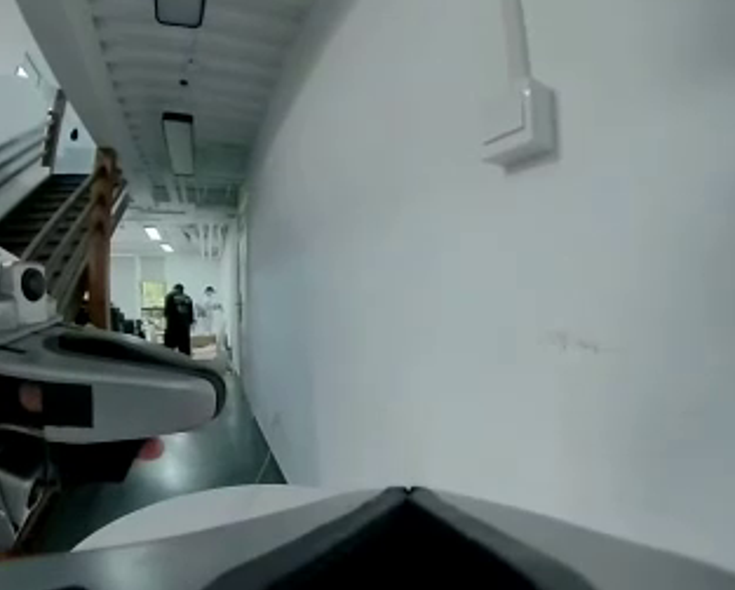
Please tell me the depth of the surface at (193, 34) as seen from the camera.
1724 millimetres
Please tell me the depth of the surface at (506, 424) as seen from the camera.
433 millimetres
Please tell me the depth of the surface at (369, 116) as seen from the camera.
836 millimetres
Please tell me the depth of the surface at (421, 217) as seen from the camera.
625 millimetres
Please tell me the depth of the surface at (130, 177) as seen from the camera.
3468 millimetres
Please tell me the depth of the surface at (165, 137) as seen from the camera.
2362 millimetres
